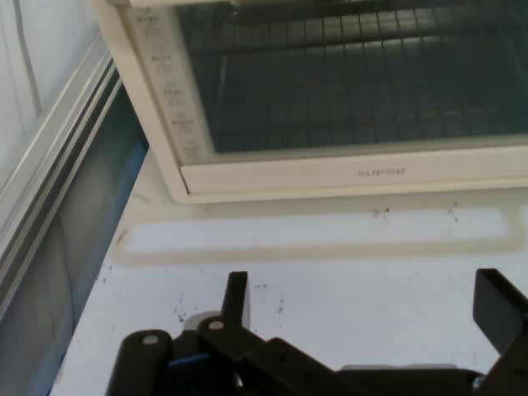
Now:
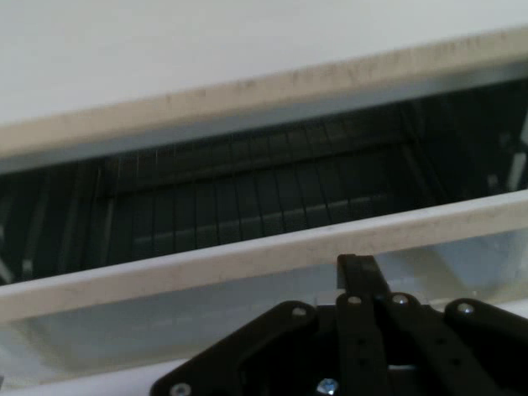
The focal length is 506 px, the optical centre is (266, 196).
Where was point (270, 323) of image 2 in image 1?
on the gripper
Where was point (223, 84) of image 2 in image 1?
out of view
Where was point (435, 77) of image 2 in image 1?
out of view
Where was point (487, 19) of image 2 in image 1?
out of view
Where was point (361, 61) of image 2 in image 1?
out of view
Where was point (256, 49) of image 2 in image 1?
out of view
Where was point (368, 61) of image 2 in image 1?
out of view
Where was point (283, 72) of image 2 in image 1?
out of view
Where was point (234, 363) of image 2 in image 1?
on the gripper
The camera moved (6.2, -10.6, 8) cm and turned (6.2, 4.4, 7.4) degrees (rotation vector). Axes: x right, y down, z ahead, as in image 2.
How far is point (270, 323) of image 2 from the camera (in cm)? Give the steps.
In image 1: it moves with the camera, so can't triangulate
Depth by eye ~ 13.0 cm
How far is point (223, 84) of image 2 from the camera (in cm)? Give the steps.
In image 1: out of view, so can't triangulate
Depth by eye ~ 25.0 cm
